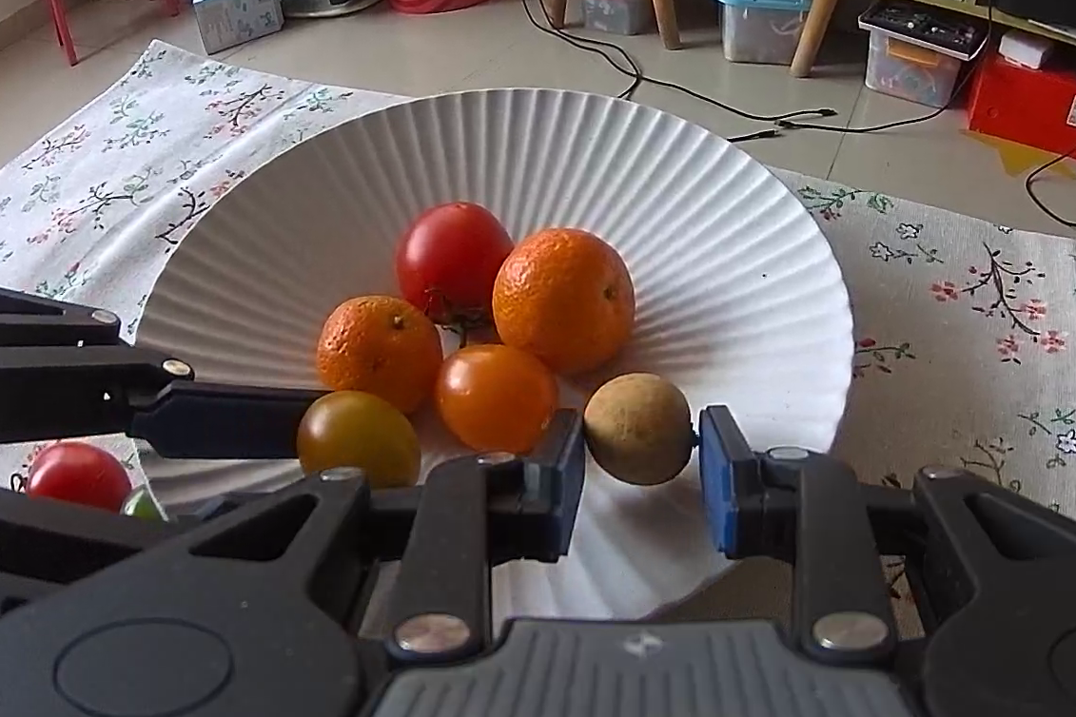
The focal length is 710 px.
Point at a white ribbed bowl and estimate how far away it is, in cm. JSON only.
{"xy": [737, 280], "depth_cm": 21.5}
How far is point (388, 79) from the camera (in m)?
1.10
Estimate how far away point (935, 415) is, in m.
0.20
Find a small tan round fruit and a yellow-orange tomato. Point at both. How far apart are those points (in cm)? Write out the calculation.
Small tan round fruit: pixel (636, 421), depth ≈ 13.5 cm
Yellow-orange tomato: pixel (494, 396), depth ≈ 17.7 cm
Difference across the image ≈ 3.7 cm
Depth difference = 17.7 − 13.5 = 4.2 cm
Straight-line distance = √(difference across the image² + depth difference²) = √(3.7² + 4.2²) = 5.6 cm
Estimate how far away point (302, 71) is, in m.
1.15
